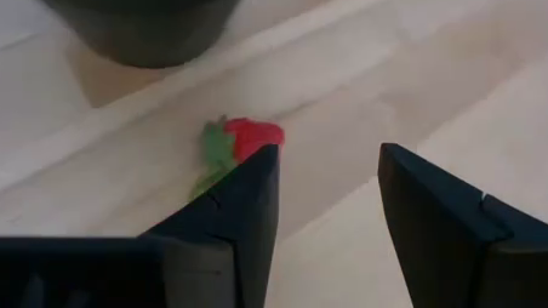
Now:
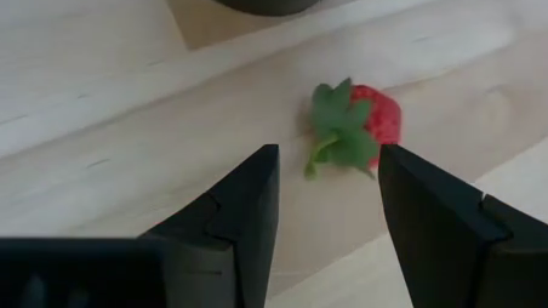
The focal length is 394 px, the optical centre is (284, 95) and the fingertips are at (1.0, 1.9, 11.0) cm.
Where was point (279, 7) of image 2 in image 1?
[168, 60]
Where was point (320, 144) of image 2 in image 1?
[213, 170]
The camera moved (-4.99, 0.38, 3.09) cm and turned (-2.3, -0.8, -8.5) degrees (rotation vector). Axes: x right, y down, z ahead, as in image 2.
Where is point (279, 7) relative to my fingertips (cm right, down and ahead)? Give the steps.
Match in image 1: (168, 60)
Lens distortion: small
With the camera's turn undone = (168, 60) rotated by (2.3, 0.8, 8.5) degrees = (181, 28)
Disparity in x = 181 - 279 = -98 px
Pixels from centre = 181 - 284 = -103 px
Depth = (focal length * move right - pixels from centre * move ahead) / disparity = (394 * (-4.99) - (-103) * 3.09) / (-98) = (-1966.06 - (-318.27)) / (-98) = -1647.79 / (-98) = 16.8 cm
Right of the camera = (x - centre x) * depth / focal length = (279 - 284) * 16.8 / 394 = -0.2 cm
Down from the camera = (y - centre y) * depth / focal length = (7 - 95) * 16.8 / 394 = -3.8 cm
Offset = (right, down, depth) - fingertips = (-0.2, -3.8, 16.8) - (1.0, 1.9, 11.0) = (-1.2, -5.7, 5.8) cm
Between the fingers? no
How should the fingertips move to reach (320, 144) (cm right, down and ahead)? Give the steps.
Match in image 1: (213, 170)
Lens distortion: small
With the camera's turn undone = (213, 170) rotated by (2.3, 0.8, 8.5) degrees = (210, 143)
Disparity in x = 210 - 320 = -110 px
Pixels from centre = 210 - 284 = -74 px
Depth = (focal length * move right - pixels from centre * move ahead) / disparity = (394 * (-4.99) - (-74) * 3.09) / (-110) = (-1966.06 - (-228.66)) / (-110) = -1737.4 / (-110) = 15.8 cm
Right of the camera = (x - centre x) * depth / focal length = (320 - 284) * 15.8 / 394 = 1.4 cm
Down from the camera = (y - centre y) * depth / focal length = (144 - 95) * 15.8 / 394 = 2.0 cm
Offset = (right, down, depth) - fingertips = (1.4, 2.0, 15.8) - (1.0, 1.9, 11.0) = (0.4, 0.1, 4.8) cm
Between the fingers? no
